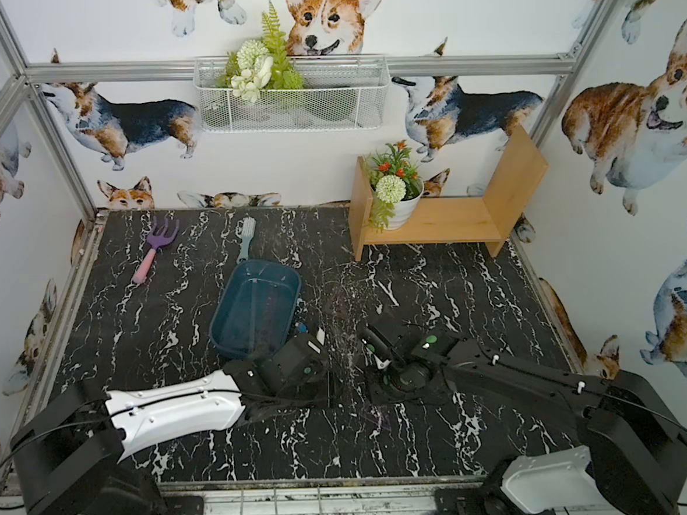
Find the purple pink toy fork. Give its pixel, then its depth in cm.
(157, 239), 117.5 cm
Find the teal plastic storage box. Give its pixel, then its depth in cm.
(256, 307), 102.9 cm
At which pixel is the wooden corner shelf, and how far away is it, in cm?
(508, 183), 107.6 cm
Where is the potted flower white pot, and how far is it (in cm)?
(396, 182), 96.1 cm
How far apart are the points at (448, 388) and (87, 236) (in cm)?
104.3
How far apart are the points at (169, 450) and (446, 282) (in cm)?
73.3
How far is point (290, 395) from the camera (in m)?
0.671
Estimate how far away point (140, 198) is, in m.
1.252
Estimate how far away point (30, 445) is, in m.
0.454
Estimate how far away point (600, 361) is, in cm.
92.7
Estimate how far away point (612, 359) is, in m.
0.897
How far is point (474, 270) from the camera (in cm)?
110.5
